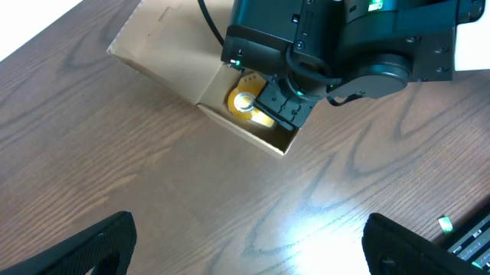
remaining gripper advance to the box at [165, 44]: 31 cm
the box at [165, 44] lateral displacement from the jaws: 12 cm to the left
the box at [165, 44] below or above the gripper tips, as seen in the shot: above
